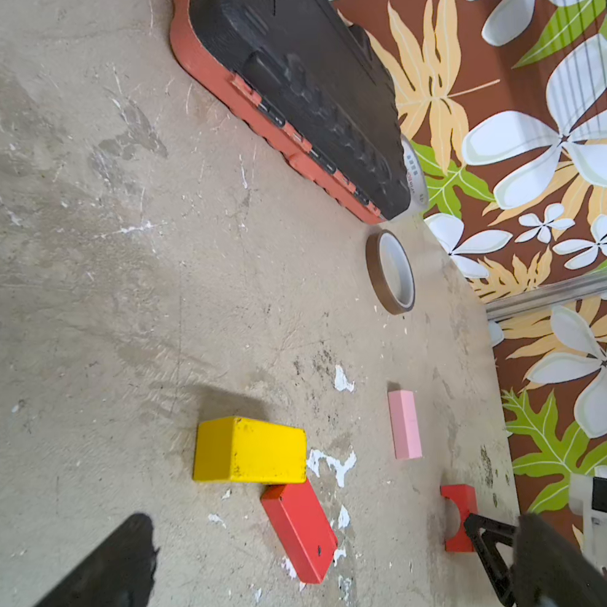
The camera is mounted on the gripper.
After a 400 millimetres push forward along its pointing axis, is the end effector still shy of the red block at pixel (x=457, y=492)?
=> No.
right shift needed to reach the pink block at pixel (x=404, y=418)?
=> Yes.
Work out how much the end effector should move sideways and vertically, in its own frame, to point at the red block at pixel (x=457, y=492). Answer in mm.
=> Right: 137 millimetres and down: 283 millimetres.
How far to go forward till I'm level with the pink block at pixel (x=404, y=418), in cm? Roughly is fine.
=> 25 centimetres.
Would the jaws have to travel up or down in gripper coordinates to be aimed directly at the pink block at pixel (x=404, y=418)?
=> Down.
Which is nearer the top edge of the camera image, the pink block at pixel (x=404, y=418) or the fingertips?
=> The pink block at pixel (x=404, y=418).
